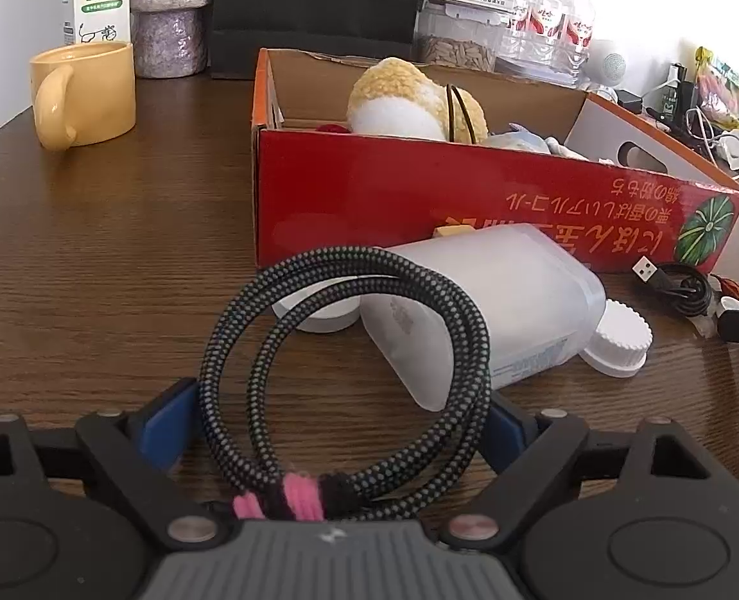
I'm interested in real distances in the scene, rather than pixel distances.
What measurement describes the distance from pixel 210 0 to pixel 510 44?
17.08 inches

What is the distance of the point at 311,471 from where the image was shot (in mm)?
149

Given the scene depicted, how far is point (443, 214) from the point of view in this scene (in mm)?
220

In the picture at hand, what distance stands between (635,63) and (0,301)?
965 millimetres

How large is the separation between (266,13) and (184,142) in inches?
10.67

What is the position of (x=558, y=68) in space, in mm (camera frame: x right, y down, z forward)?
(308, -362, 658)

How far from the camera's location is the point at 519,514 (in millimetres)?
66

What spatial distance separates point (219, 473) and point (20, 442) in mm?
75

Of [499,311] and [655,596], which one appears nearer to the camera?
[655,596]

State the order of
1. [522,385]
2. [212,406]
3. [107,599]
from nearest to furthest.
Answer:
[107,599], [212,406], [522,385]

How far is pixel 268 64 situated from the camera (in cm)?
32.6

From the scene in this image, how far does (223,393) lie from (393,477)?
83 millimetres

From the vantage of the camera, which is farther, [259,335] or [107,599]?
[259,335]

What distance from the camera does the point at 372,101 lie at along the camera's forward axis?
0.881ft

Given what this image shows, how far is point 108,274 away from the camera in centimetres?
21.0

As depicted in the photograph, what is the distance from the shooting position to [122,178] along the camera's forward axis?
11.50 inches

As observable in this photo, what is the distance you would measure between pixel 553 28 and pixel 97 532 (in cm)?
78.9

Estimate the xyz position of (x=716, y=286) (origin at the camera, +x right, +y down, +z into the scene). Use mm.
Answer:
(254, -5, 283)

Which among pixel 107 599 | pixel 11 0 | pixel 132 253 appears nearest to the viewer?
pixel 107 599

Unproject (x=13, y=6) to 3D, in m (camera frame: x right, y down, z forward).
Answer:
(-0.542, -0.447, 0.479)

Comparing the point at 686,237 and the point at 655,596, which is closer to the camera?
the point at 655,596

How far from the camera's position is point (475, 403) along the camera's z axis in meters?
0.123

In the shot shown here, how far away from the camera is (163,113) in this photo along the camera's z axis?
0.414m
